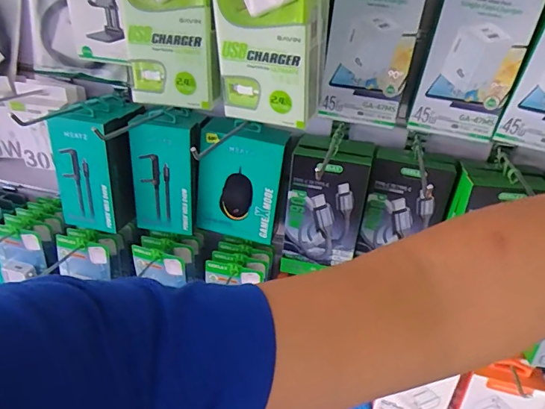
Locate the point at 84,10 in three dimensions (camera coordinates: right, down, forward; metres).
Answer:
(-0.208, -0.214, 0.487)

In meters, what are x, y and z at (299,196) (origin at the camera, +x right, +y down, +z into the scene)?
(0.033, -0.010, 0.542)

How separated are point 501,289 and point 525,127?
228 mm

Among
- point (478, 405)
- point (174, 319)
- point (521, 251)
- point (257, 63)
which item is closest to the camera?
point (174, 319)

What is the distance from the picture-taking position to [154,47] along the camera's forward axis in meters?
0.412

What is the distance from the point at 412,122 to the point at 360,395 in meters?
0.293

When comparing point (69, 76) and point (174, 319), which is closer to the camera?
point (174, 319)

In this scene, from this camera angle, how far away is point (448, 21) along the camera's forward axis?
1.292 ft

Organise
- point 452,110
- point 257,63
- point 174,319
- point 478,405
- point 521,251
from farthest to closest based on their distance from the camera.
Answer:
point 478,405 > point 452,110 > point 257,63 > point 521,251 > point 174,319

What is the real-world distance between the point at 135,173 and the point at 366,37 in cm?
33.1

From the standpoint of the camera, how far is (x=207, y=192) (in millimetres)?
587

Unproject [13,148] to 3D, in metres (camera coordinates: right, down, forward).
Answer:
(-0.369, -0.080, 0.627)

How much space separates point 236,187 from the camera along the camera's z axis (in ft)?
1.917

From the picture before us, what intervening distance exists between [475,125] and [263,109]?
209 mm

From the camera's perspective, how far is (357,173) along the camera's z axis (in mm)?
516

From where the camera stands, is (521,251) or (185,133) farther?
(185,133)

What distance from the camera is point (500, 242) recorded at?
0.887 feet

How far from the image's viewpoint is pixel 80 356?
0.628 feet

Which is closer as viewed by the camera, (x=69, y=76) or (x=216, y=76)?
(x=216, y=76)

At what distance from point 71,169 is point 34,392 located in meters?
0.432

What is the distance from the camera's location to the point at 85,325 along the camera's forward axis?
7.80 inches

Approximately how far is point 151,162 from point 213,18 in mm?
234

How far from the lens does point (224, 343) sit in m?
0.221
